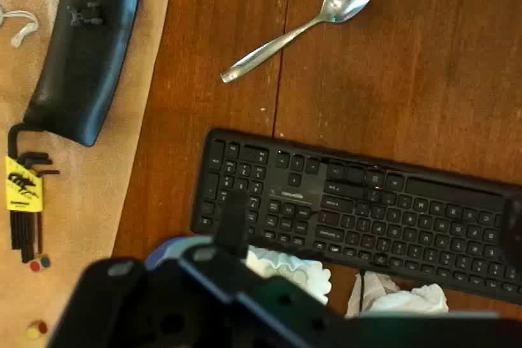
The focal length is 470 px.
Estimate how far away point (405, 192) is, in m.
0.562
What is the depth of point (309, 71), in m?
0.576
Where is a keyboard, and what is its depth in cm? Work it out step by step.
Pixel: (373, 214)
Edge pixels: (371, 270), (394, 163)
Size in pixels = √((394 − 371)² + (270 − 163)²) = 109 px
Real size ≈ 13.6 cm
Depth = focal length × real size ÷ size in pixels = 470 × 13.6 ÷ 109 = 58.6 cm
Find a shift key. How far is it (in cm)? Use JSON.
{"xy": [330, 233], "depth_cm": 58.2}
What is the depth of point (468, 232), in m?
0.556
